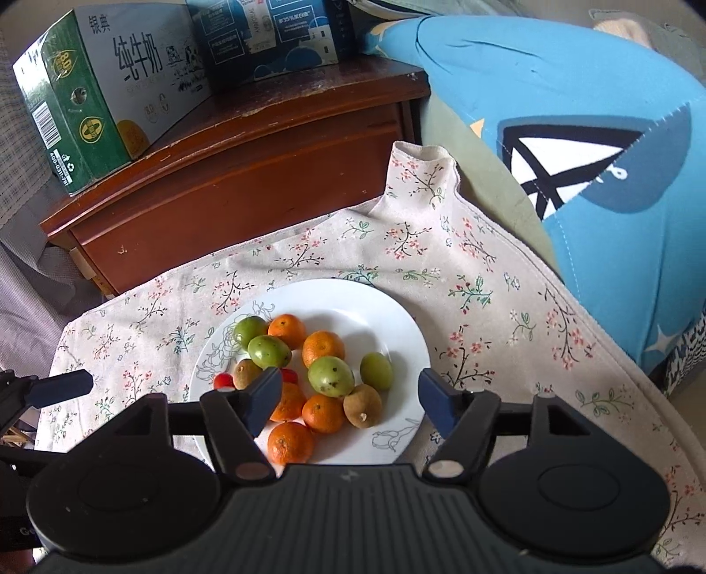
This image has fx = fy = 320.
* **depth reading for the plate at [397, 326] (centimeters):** 26.9
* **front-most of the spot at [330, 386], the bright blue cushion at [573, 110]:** bright blue cushion at [573, 110]
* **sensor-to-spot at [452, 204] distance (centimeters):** 27.2
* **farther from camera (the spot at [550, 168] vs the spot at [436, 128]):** spot at [436, 128]
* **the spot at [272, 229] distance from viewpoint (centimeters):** 38.9
